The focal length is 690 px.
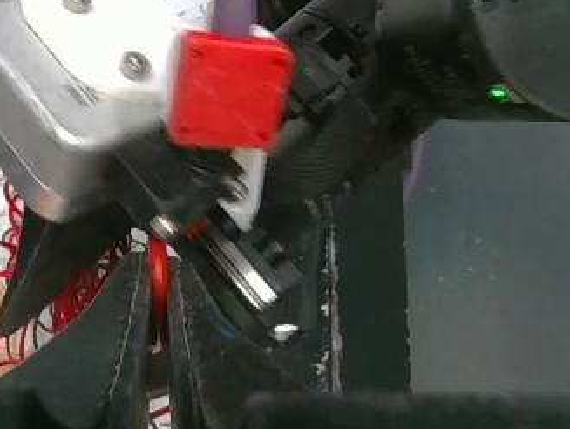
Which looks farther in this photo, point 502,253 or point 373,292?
point 502,253

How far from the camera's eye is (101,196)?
131 millimetres

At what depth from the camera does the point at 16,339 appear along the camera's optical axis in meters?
0.356

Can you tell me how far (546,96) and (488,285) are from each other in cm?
37.5

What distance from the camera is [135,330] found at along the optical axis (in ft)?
0.337

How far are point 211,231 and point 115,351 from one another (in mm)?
86

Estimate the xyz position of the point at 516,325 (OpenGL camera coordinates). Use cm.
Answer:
(15.7, -7.6, -50.8)

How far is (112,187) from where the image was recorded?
0.127 m

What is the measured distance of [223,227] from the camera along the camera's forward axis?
6.88 inches

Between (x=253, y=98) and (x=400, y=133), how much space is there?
11.0cm

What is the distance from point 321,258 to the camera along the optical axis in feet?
1.475

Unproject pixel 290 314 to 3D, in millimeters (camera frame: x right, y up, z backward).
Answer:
(2, -62, -433)

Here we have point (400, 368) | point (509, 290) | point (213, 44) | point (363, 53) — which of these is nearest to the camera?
point (213, 44)

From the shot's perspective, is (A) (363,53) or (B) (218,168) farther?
(A) (363,53)

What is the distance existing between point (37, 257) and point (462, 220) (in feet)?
1.136

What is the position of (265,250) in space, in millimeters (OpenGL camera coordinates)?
(-6, -9, -183)

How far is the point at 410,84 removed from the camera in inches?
7.62

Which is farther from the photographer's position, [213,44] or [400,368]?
[400,368]

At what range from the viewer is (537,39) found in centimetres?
14.3

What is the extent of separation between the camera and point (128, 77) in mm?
123

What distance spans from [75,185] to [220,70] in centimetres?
3.6

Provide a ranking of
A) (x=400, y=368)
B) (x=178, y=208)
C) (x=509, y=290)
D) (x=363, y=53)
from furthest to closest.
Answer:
(x=509, y=290)
(x=400, y=368)
(x=363, y=53)
(x=178, y=208)

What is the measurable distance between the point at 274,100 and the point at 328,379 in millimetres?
342
